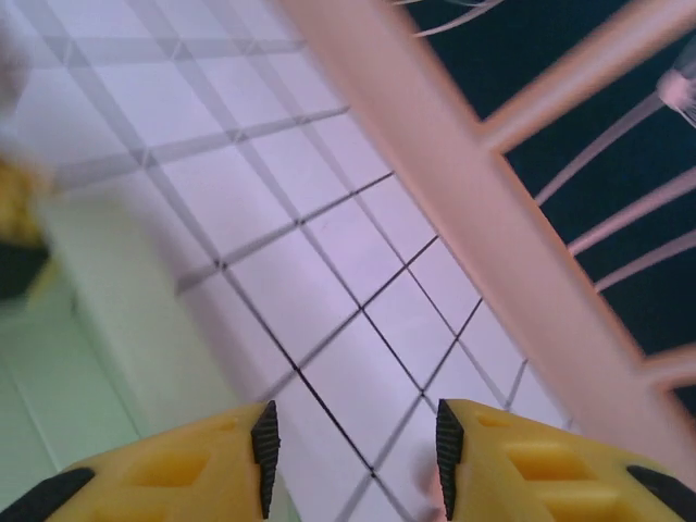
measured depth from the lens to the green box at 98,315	15.6 cm.
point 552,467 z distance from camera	6.9 cm.
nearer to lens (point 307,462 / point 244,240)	Point 307,462.
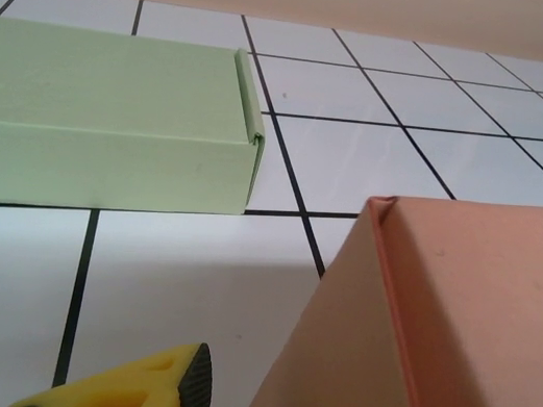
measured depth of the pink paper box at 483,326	5.3 cm.
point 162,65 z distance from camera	21.7 cm.
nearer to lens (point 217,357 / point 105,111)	Point 217,357.
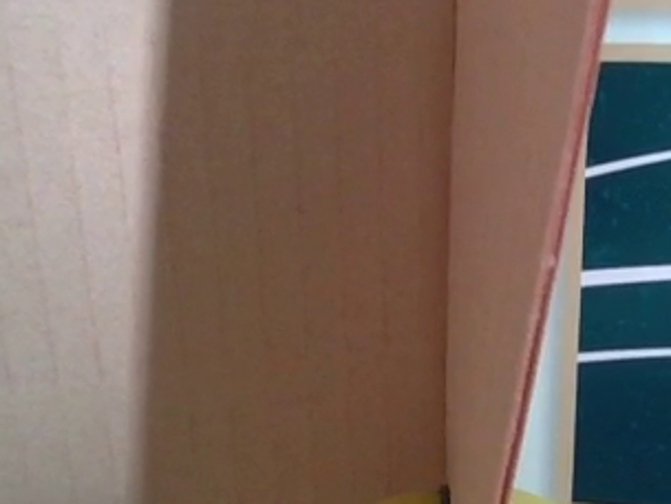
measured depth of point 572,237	56.8 cm.
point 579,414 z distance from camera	59.1 cm.
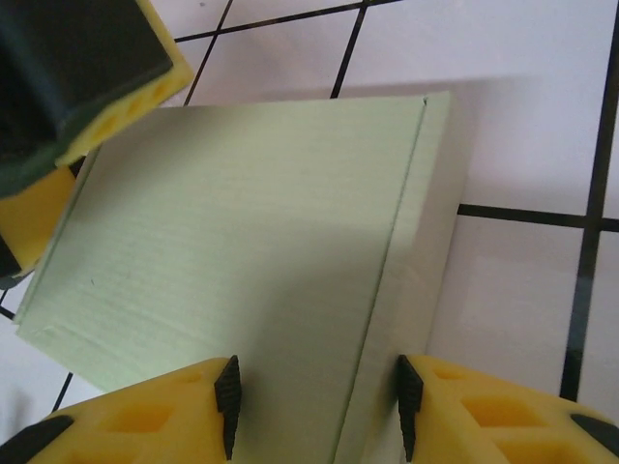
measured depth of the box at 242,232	11.0 cm.
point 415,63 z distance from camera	15.6 cm.
